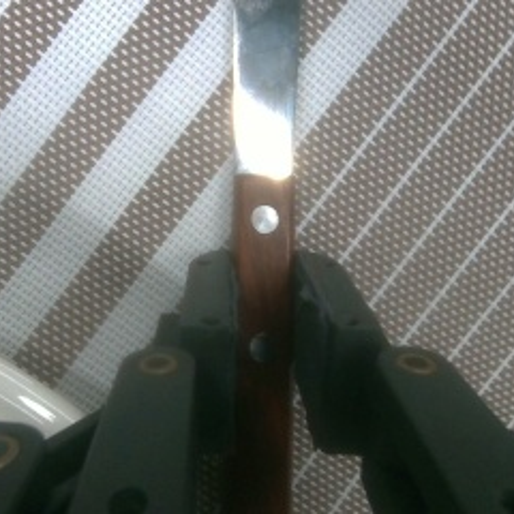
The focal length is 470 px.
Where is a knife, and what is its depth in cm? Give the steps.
Position in the image: (273, 348)
Endpoints: (233, 256), (289, 257)
Size in pixels = √((289 - 233)² + (257 - 256)²) = 56 px
Actual size ≈ 1.1 cm
Distance = focal length · actual size / size in pixels = 470 · 1.1 / 56 = 9.2 cm
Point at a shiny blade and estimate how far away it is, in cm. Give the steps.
Position in the image: (266, 35)
Endpoints: (234, 89), (294, 89)
Size in pixels = 294 - 234 = 60 px
Actual size ≈ 1.2 cm
Distance = focal length · actual size / size in pixels = 470 · 1.2 / 60 = 9.4 cm
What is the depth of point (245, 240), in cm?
9.4
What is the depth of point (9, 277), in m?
0.120
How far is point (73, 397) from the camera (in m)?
0.126
